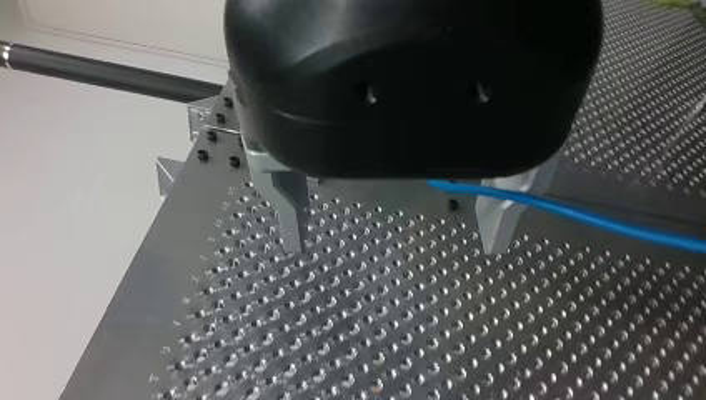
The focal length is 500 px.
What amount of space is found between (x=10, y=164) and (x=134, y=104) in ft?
1.38

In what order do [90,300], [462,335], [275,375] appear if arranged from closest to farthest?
1. [275,375]
2. [462,335]
3. [90,300]

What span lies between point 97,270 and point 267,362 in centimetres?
106.6

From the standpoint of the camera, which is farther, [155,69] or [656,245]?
[155,69]

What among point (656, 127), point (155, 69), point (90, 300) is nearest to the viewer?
point (656, 127)

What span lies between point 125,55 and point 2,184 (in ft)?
2.02

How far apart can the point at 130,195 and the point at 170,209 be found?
3.646 ft

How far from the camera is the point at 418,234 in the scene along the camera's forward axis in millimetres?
457

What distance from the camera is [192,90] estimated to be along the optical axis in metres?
0.60

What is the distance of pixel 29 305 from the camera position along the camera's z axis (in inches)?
45.12

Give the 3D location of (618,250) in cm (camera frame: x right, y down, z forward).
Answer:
(24.7, 3.3, 48.3)

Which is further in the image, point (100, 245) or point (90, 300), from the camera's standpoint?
point (100, 245)

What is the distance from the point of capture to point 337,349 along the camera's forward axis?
1.181ft

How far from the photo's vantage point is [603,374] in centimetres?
38.4

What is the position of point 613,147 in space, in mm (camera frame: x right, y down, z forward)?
(306, -82, 610)

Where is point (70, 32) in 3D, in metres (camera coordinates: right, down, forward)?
(-0.995, -0.633, 1.753)

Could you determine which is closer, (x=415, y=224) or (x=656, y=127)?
(x=415, y=224)

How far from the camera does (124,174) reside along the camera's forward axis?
4.850 ft

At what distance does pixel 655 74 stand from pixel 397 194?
1.786ft

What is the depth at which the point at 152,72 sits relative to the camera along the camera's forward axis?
603 millimetres

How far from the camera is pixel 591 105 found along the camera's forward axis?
0.67m

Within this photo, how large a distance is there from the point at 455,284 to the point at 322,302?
0.381ft

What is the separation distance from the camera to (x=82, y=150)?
1.51 m
